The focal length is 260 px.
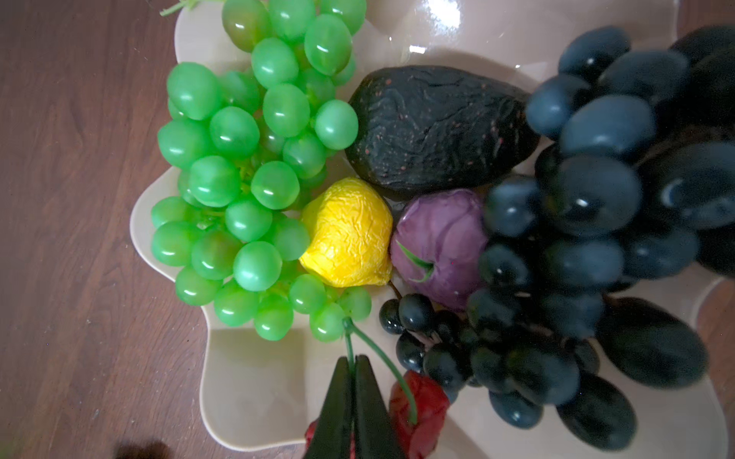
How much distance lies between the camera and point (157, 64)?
0.207 meters

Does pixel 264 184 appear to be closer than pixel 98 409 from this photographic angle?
Yes

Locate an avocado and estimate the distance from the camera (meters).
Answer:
(433, 131), 0.105 meters

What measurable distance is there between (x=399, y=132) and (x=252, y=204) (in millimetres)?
66

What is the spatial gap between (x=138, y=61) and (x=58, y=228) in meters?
0.158

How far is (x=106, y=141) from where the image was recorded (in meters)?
0.219

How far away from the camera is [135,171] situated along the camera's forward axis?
8.39 inches

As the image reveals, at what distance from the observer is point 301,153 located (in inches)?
4.20

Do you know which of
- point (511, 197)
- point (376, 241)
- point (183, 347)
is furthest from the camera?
point (183, 347)

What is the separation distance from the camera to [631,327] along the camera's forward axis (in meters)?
0.065

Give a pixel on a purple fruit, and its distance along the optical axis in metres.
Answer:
[441,242], 0.108 metres

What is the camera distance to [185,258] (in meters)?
0.106

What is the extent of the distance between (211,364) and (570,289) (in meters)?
0.151

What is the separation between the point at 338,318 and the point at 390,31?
0.142m

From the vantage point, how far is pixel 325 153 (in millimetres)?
114

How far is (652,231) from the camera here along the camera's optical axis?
65 millimetres

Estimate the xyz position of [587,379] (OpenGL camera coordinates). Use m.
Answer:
(0.071, -0.044, -0.078)

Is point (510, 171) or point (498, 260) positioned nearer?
point (498, 260)

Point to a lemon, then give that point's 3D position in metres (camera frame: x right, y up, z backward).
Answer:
[347,234], at (-0.003, -0.005, -0.118)

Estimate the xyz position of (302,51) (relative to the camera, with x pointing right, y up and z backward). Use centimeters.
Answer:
(-2.0, 6.5, -10.3)
